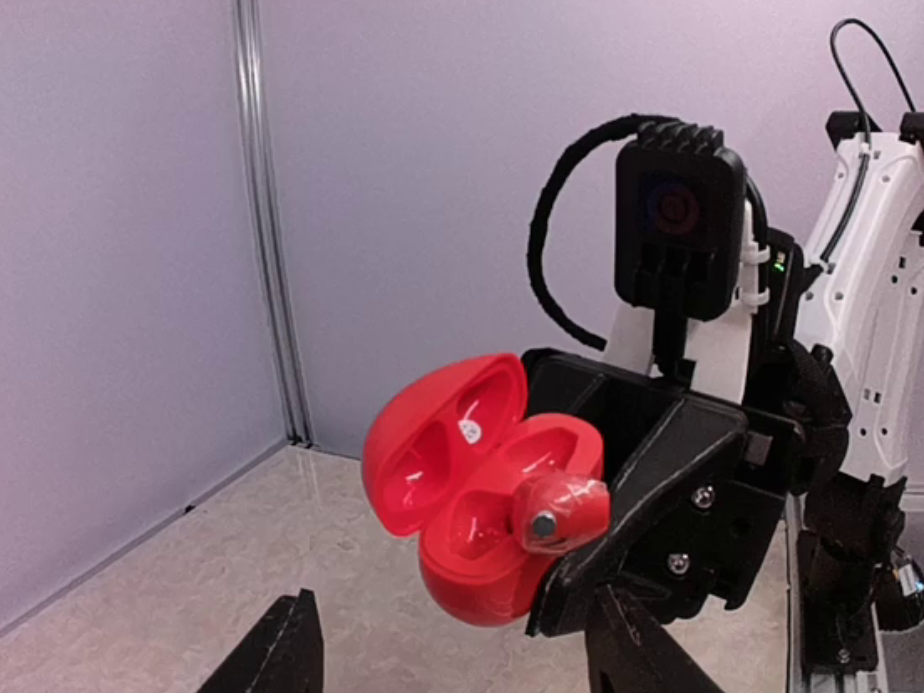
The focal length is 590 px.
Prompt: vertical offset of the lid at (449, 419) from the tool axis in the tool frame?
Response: The gripper should go 2.1cm up.

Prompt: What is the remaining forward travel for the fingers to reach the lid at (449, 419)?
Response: The lid at (449, 419) is 3.2cm ahead.

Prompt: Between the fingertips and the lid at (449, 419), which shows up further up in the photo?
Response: The lid at (449, 419) is further up in the photo.

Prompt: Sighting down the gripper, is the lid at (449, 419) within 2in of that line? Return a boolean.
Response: True

